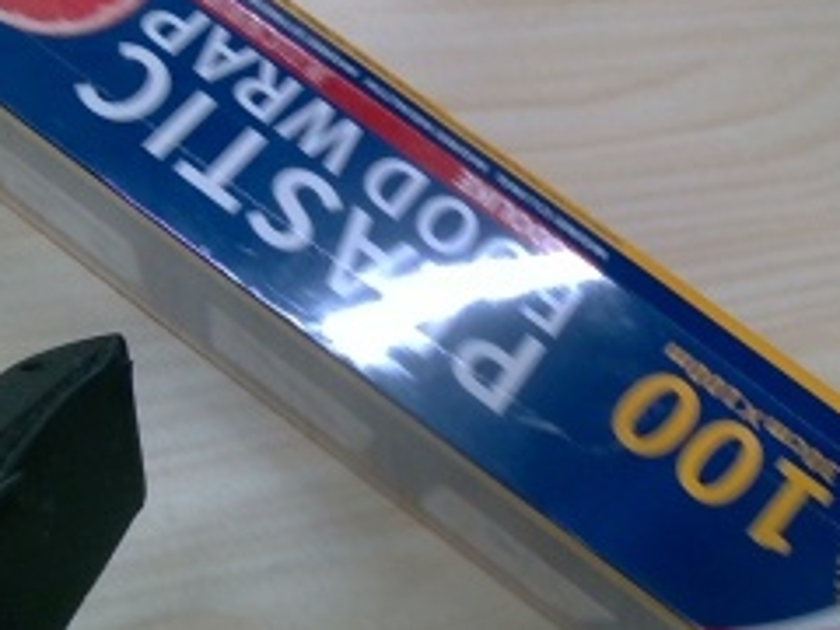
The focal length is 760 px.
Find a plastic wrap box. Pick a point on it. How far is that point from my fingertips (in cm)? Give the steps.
Where the fingertips would meet: pixel (492, 362), depth ≈ 11.4 cm
Plastic wrap box: pixel (523, 379), depth ≈ 11.8 cm
Forward = object depth − fingertip depth = 11.8 − 11.4 = 0.4 cm
Right of the fingertips ≈ 0.5 cm
Down from the fingertips ≈ 0.3 cm
Straight-line distance = √(forward² + right² + down²) = √(0.4² + 0.5² + 0.3²) = 0.7 cm
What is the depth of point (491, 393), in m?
0.116
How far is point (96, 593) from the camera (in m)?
0.141
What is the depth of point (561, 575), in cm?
13.0
